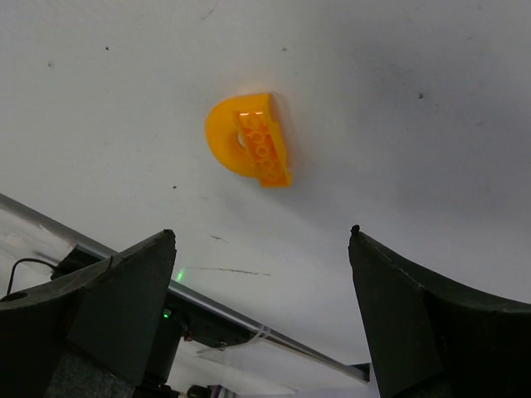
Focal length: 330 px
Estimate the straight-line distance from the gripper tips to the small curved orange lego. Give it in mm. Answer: 47
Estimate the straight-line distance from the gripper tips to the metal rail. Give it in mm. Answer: 188
